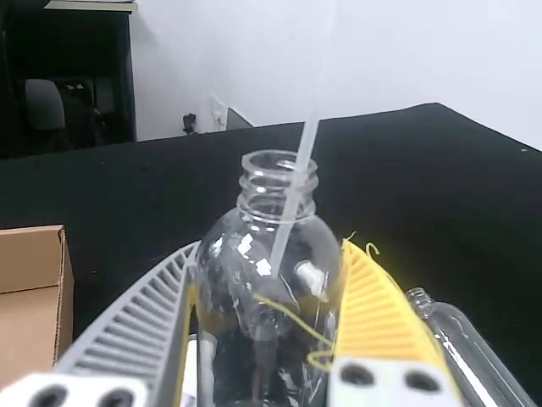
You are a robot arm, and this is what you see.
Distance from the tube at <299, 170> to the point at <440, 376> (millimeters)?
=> About 56 mm apart.
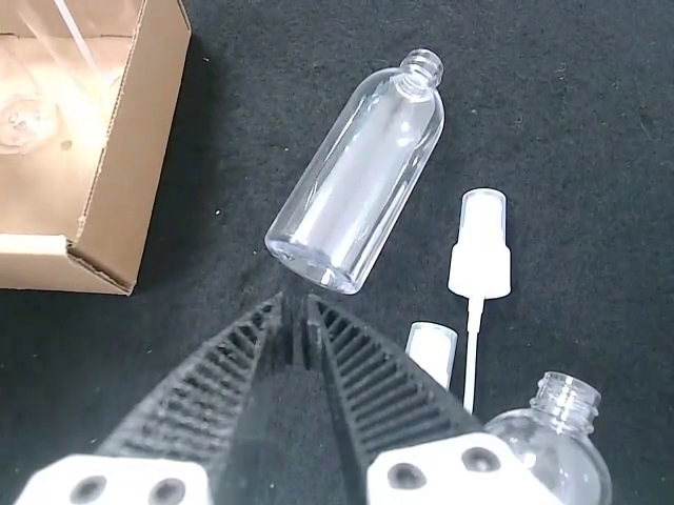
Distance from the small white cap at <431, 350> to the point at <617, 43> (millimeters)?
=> About 181 mm apart.
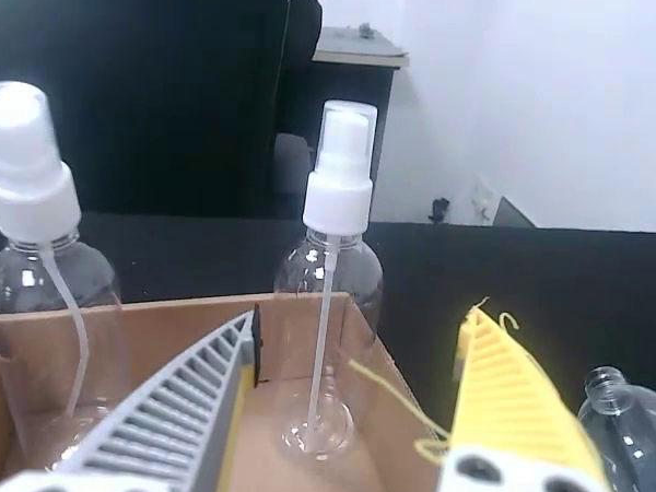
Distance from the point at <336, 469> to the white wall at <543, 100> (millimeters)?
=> About 1118 mm apart.
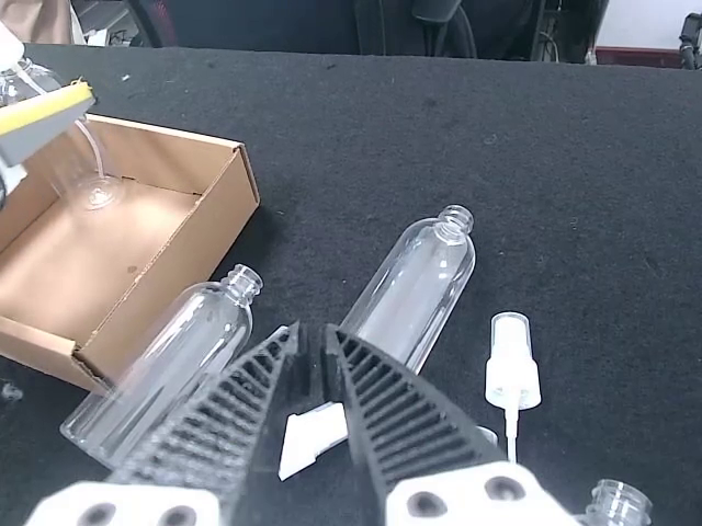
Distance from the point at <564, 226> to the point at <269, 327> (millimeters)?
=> About 171 mm apart.
